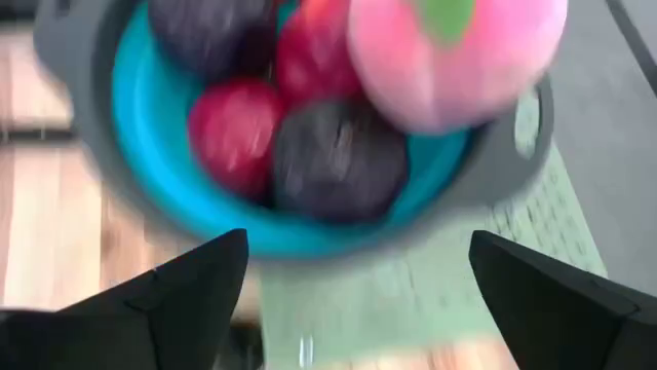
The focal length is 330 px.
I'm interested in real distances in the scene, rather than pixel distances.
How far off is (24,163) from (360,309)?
38.7 cm

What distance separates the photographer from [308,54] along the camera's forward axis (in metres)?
0.149

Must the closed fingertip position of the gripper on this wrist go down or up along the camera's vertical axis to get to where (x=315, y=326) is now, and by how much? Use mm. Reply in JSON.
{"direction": "down", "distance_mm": 113}

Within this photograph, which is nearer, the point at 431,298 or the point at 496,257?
the point at 496,257

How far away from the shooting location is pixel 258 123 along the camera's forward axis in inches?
5.85

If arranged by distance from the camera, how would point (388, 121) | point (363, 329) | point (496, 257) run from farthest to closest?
point (363, 329) > point (388, 121) > point (496, 257)

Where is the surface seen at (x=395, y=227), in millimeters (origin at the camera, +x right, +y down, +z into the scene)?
(25, 15, 131)

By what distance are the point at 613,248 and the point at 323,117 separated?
38.6 centimetres

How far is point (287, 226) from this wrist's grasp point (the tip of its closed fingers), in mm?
38

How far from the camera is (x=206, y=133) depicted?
0.494ft

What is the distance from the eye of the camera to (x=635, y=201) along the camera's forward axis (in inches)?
14.64

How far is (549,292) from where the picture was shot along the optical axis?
2.91 inches

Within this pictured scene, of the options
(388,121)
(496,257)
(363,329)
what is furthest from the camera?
(363,329)

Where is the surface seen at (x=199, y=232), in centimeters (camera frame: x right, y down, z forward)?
(-5.1, 1.7, 13.1)

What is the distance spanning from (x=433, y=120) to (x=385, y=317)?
0.249 metres

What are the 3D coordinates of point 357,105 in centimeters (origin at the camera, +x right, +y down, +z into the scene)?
(1.1, -3.3, 13.5)

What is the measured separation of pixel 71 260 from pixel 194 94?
0.271 m

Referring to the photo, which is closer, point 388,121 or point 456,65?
point 456,65

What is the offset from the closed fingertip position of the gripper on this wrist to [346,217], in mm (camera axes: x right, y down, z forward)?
(-4, -7, 20)

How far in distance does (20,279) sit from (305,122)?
36.4 cm

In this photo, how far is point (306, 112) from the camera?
0.437 feet

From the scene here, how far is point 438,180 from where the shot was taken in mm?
142

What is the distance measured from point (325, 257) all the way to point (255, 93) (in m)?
0.083

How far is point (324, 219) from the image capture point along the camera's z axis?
5.16 inches

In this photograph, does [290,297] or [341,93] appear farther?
[290,297]

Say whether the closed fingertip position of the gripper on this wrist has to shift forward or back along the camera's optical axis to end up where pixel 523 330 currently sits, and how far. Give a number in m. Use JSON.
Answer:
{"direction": "back", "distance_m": 0.026}

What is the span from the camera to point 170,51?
15.5 cm
